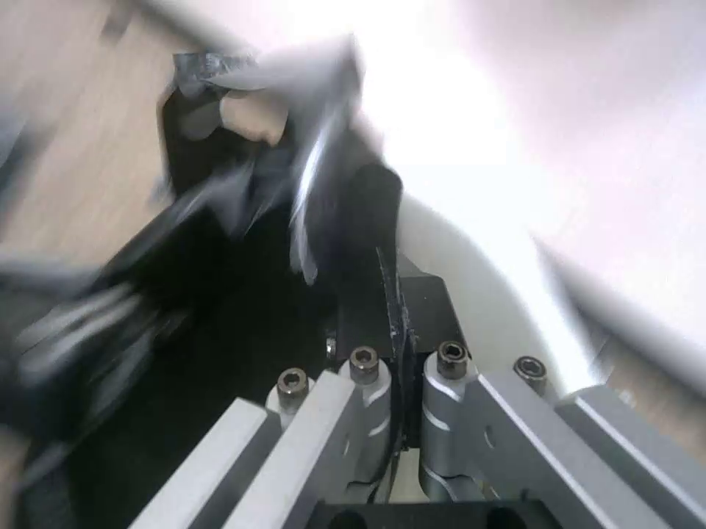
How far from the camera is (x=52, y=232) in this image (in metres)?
0.531

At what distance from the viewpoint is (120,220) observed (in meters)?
0.553

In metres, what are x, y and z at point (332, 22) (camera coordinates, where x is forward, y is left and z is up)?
(0.482, 0.030, 0.248)

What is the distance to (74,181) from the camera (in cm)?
57.4

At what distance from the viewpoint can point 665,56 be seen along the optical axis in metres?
0.296

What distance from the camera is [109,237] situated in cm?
53.8

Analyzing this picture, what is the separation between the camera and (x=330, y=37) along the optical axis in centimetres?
49.4

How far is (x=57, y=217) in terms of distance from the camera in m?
0.543

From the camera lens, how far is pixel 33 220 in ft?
1.758

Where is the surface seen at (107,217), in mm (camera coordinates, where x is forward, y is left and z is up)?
(553, 389, 56)

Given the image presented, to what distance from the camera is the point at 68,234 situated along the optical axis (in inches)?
20.95

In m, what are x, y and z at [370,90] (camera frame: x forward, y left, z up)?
(0.503, -0.022, 0.185)
